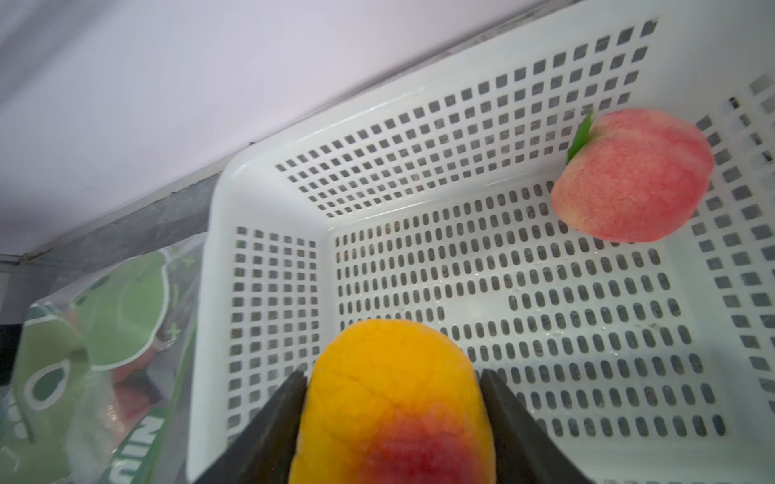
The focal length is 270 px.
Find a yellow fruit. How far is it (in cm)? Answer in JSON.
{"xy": [396, 424], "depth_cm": 6.7}
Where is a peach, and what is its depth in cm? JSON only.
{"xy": [631, 187], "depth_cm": 14.2}
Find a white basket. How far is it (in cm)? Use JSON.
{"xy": [383, 212], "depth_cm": 26.5}
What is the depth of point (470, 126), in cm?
18.7
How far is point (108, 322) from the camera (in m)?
0.255
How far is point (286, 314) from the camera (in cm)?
23.3
